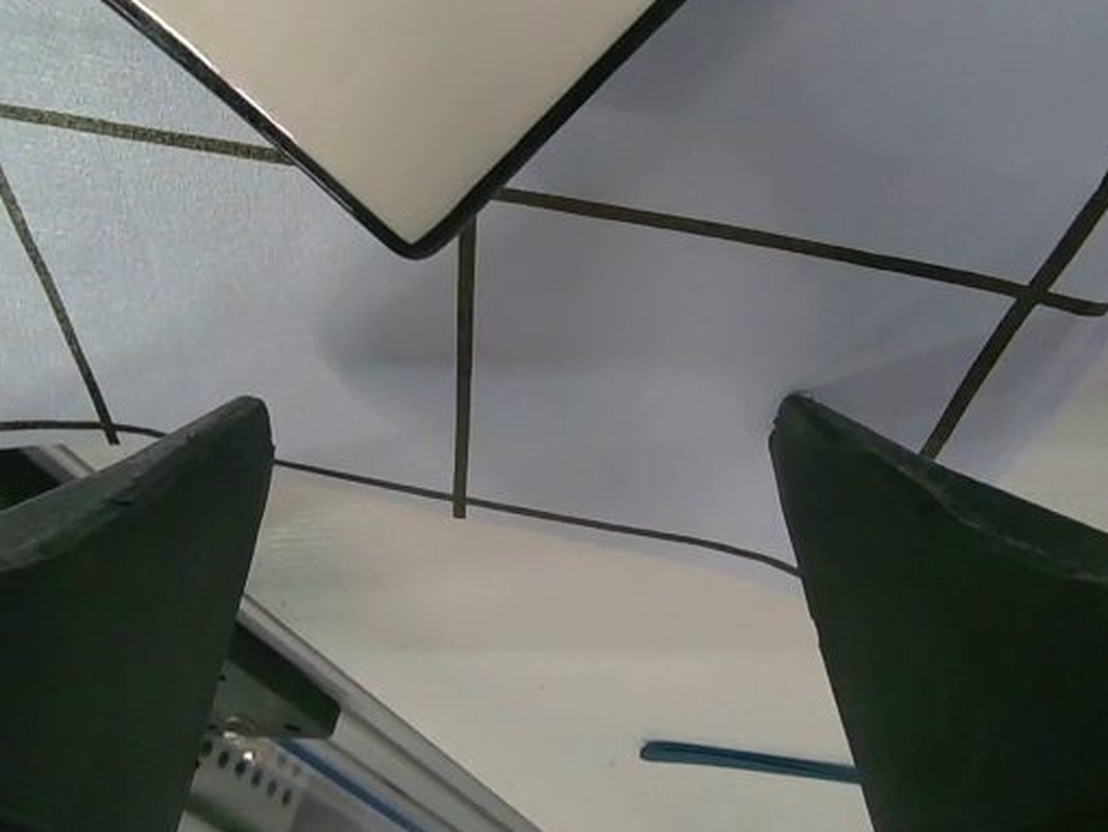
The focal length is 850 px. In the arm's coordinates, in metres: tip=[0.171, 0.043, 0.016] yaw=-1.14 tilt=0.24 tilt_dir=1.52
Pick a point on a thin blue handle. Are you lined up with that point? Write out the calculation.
Thin blue handle: at (745, 763)
Spot straight below the gripper: (533, 374)
Offset right in the image ≈ 0.070 m
Offset up in the image ≈ -0.168 m
Image right, in the arm's axes = (cos(yaw), sin(yaw)) = (cos(-1.14), sin(-1.14)) = (0.418, -0.909)
Image up, in the arm's axes = (-sin(yaw), cos(yaw)) = (0.909, 0.418)
Move = offset right * image right + offset up * image up = 0.070 * (0.418, -0.909) + (-0.168) * (0.909, 0.418) = (-0.123, -0.134) m
Target = tip + move = (0.171, 0.043) + (-0.123, -0.134) = (0.048, -0.091) m
Length of the move = sqrt((-0.123)^2 + (-0.134)^2) = 0.182 m
Lined up (within 0.02 m)? 0.182 >= 0.02, so no
